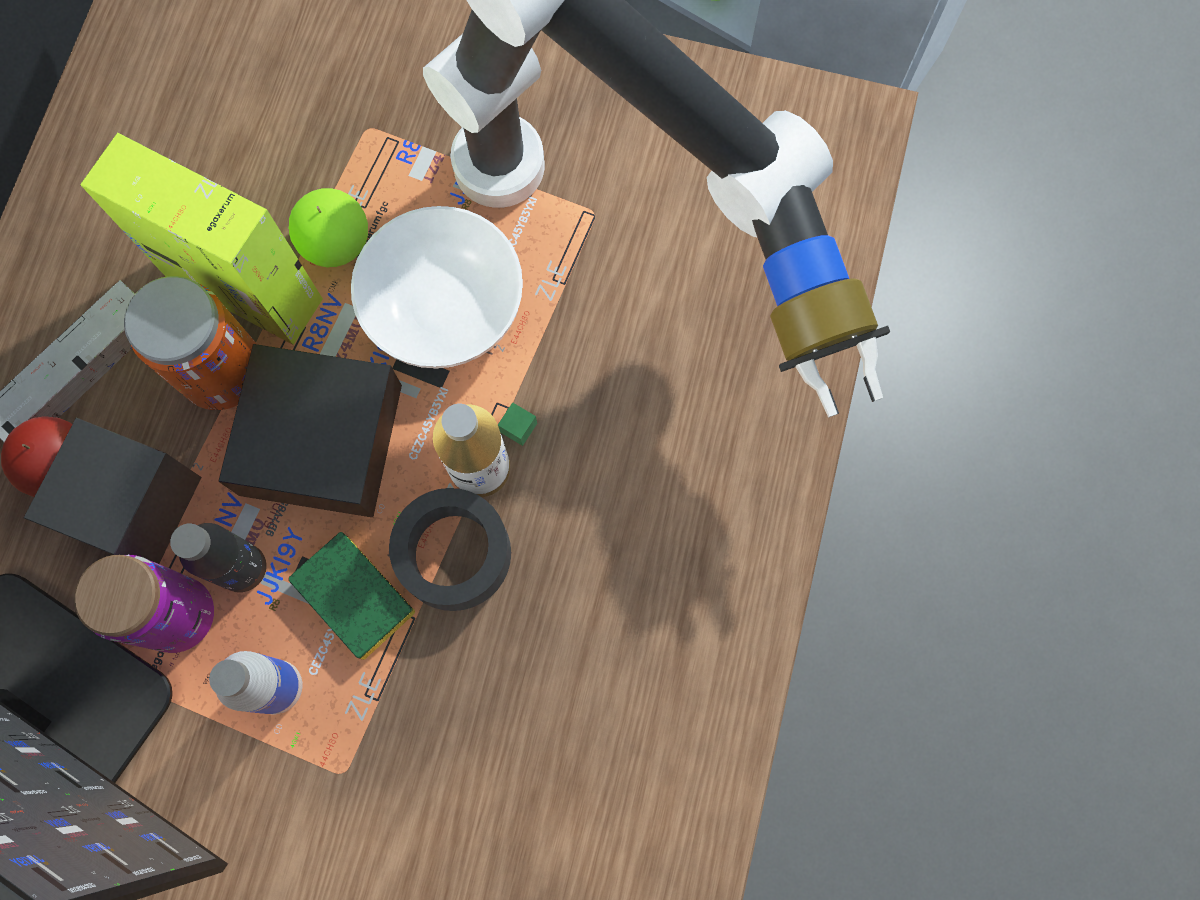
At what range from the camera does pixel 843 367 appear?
3.885ft

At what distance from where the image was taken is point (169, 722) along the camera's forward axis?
3.604 ft

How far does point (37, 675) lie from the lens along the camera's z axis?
1.100m

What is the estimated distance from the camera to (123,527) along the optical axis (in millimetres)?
1044

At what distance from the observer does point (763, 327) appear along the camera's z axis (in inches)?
47.06

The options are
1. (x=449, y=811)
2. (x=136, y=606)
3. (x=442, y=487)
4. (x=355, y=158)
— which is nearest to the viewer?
(x=136, y=606)

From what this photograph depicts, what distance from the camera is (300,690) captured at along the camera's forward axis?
110.0 centimetres

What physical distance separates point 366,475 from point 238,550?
0.133 m

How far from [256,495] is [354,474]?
11.4 centimetres

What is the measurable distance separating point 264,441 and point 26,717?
12.80 inches

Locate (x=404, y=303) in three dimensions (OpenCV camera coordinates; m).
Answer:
(-0.202, -0.152, 1.198)

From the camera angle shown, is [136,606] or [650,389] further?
[650,389]

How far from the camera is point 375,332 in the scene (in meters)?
1.161

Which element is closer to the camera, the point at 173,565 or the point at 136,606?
the point at 136,606

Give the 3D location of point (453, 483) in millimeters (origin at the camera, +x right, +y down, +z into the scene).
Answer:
(-146, 33, 1155)

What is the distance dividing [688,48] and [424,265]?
0.382m

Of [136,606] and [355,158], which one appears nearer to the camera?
[136,606]

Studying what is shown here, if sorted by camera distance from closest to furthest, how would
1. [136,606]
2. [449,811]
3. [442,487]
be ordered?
[136,606] → [449,811] → [442,487]

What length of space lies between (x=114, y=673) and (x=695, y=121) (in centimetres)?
73.8

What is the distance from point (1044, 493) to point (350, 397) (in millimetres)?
1167

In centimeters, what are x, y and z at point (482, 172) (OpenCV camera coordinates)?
(-12.2, -28.7, 120.0)

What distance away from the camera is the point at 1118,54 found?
199.5 centimetres

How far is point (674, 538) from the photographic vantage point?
44.91 inches
